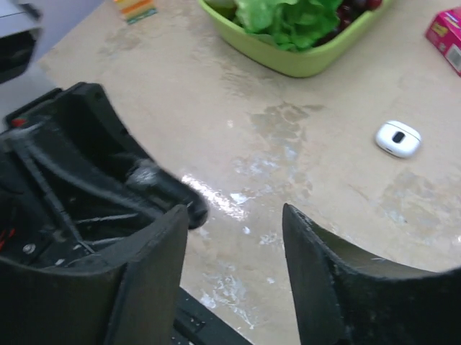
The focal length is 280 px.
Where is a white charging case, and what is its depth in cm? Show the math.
Position in the image: (396, 136)
Endpoints: (380, 128), (416, 149)
Size in the image = √((416 - 380)² + (149 - 128)²) = 42 px
Actual size ≈ 5.3 cm
Depth = focal length · actual size / size in the image = 280 · 5.3 / 42 = 35.3 cm
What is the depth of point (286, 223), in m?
0.137
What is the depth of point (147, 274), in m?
0.084
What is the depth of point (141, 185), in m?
0.202
